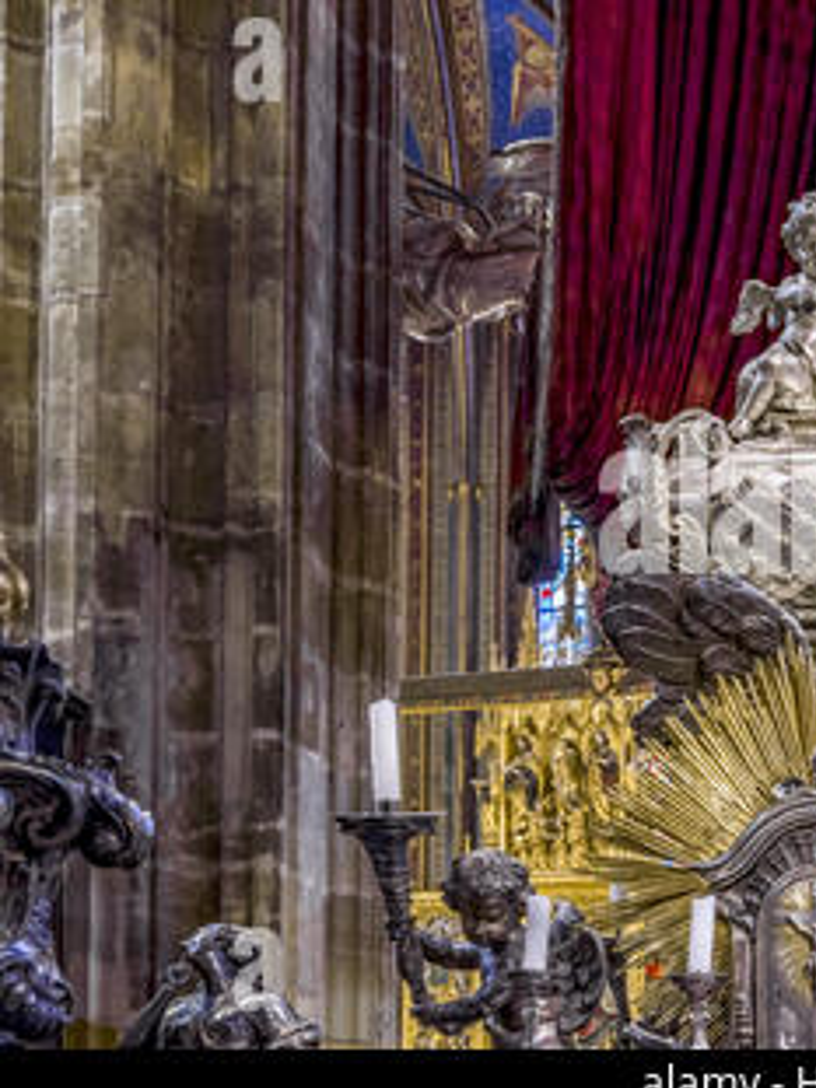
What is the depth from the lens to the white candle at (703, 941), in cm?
1380.9
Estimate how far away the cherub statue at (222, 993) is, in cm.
1291.3
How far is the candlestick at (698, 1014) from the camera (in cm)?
1369.9
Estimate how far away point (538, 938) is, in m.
13.564
